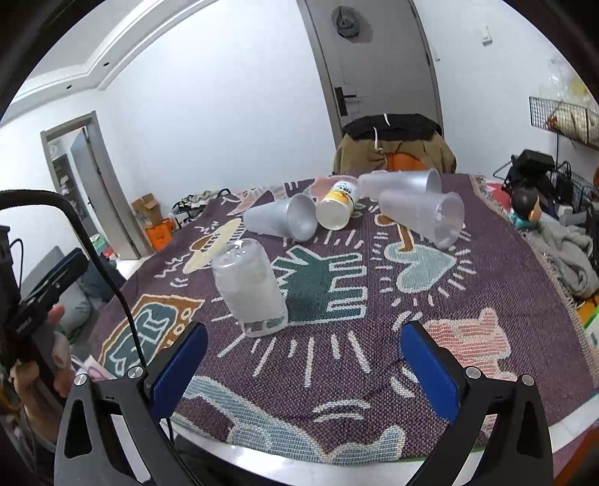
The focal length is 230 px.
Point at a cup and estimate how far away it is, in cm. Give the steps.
Position in the image: (292, 217)
Edge pixels: (275, 200), (286, 237)
Size in pixels = √((286 − 275)² + (237 − 200)²) = 39 px
Physical size ≈ 7.1 cm
Depth = focal length × physical size ÷ size in pixels = 230 × 7.1 ÷ 39 = 41.9 cm
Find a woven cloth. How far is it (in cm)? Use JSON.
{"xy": [327, 388], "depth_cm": 19.5}
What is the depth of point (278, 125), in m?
1.622
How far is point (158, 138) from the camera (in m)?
1.770
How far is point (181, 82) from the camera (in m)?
1.408
